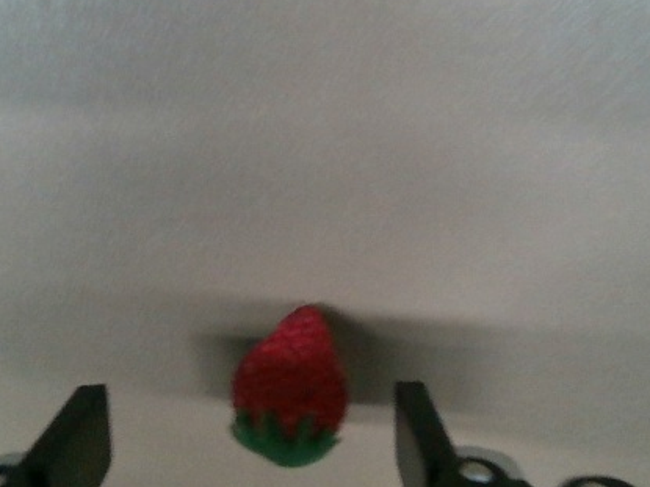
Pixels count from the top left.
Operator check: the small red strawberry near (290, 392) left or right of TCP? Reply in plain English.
Relative to my fingers, the small red strawberry near (290, 392) is on my right.
